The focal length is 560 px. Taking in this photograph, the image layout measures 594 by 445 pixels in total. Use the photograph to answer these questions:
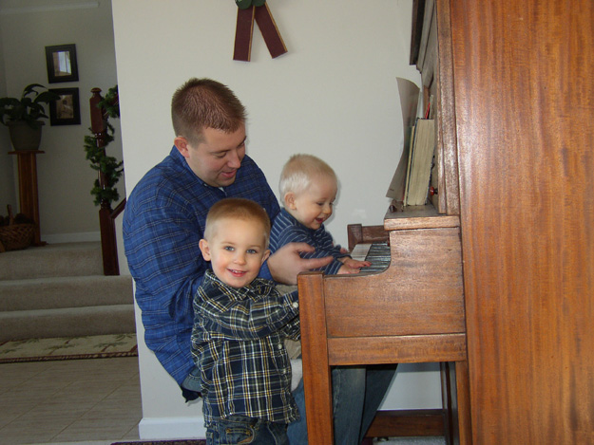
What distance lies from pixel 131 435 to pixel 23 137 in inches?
171

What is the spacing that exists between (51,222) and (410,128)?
580cm

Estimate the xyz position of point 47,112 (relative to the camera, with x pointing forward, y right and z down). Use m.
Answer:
(6.24, -2.79, -1.23)

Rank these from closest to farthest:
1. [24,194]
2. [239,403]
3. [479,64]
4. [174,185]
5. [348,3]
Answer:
[479,64] → [239,403] → [174,185] → [348,3] → [24,194]

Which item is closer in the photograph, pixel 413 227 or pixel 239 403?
pixel 413 227

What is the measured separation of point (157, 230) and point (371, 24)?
1219mm

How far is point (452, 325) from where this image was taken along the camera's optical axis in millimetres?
963

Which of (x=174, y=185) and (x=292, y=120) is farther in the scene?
(x=292, y=120)

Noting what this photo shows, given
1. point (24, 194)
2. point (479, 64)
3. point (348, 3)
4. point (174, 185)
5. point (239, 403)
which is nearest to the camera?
point (479, 64)

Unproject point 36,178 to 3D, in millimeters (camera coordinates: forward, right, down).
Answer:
(6199, -2887, -485)

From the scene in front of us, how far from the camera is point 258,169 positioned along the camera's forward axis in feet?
5.88

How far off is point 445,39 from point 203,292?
2.29ft

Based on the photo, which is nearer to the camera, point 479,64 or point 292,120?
point 479,64

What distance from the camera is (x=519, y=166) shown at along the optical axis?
36.2 inches

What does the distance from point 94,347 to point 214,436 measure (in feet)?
10.1

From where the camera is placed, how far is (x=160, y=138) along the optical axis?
220 centimetres

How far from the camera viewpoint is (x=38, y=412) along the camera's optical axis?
287 centimetres

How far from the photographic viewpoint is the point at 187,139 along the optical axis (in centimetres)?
145

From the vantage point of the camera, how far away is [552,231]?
0.91 m

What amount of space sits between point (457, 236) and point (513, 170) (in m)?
0.14

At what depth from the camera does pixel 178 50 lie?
2.16 meters

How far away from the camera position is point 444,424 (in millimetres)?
1996

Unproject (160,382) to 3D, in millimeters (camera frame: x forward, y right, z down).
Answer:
(2316, -567, 665)
